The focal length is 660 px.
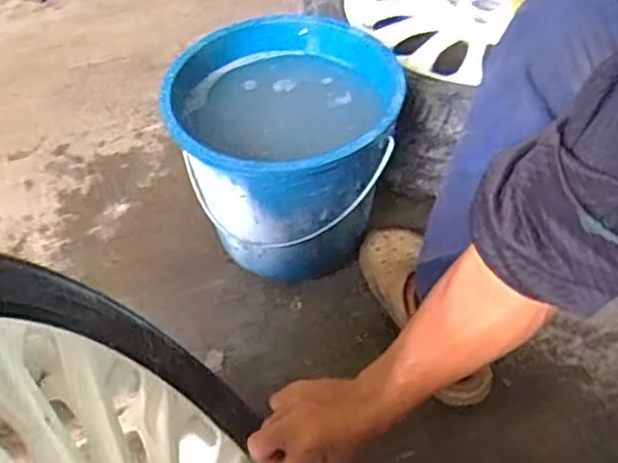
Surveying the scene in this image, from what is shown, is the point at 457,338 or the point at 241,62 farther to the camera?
the point at 241,62

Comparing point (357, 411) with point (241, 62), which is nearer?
point (357, 411)

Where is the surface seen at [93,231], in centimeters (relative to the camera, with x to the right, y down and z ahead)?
(-33.4, -0.1, 101.3)

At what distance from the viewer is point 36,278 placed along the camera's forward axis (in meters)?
0.485

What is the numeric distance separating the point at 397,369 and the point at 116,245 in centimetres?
58.8

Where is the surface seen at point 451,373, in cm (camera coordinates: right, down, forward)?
(10.8, 10.8, 51.7)

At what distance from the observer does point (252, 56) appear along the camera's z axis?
901 millimetres

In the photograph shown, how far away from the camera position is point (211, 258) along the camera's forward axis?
3.161 feet

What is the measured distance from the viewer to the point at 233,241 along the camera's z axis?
87.3 cm

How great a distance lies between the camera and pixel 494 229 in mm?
432

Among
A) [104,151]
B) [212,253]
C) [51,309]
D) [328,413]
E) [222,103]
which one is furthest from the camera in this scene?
[104,151]

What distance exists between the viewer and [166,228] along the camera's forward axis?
1007 mm

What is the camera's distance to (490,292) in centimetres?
46.5

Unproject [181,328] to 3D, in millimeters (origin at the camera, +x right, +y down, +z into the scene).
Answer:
(-170, 129, 883)

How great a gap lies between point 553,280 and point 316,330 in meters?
0.491

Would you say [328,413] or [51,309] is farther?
[328,413]

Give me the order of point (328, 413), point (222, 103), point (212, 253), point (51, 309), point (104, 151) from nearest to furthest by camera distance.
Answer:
point (51, 309) → point (328, 413) → point (222, 103) → point (212, 253) → point (104, 151)

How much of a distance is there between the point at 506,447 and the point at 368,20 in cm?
64.5

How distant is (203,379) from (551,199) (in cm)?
33.8

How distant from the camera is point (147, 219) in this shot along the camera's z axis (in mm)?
1019

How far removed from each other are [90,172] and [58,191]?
60 mm

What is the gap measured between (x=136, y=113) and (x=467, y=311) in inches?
35.34

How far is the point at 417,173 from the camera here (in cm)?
94.2
